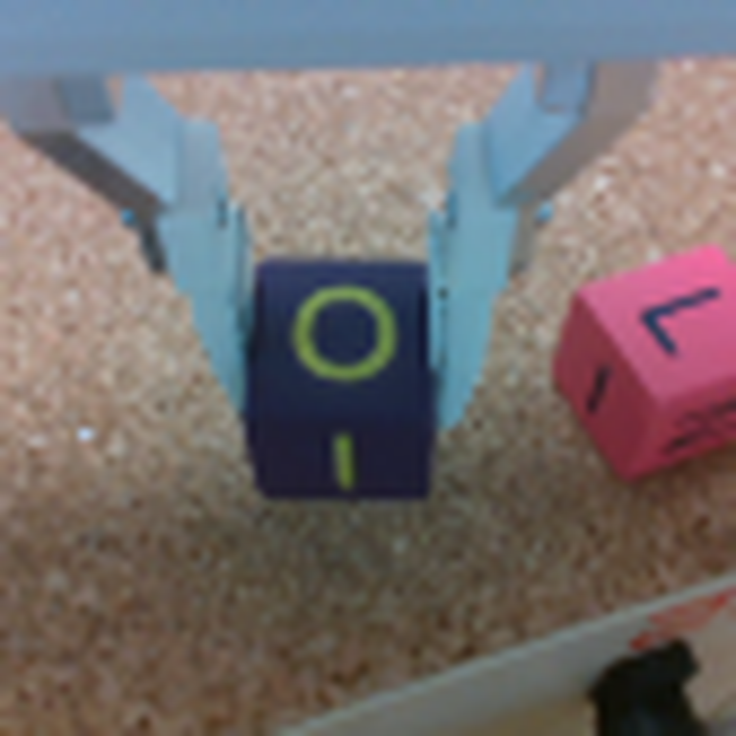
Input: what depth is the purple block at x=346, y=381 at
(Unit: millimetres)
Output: 175 millimetres
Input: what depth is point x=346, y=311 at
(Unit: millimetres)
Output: 180 millimetres
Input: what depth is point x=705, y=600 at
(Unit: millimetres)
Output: 210 millimetres
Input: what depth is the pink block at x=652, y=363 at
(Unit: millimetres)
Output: 191 millimetres
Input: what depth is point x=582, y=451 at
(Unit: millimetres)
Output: 219 millimetres
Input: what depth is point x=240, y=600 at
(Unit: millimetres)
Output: 200 millimetres
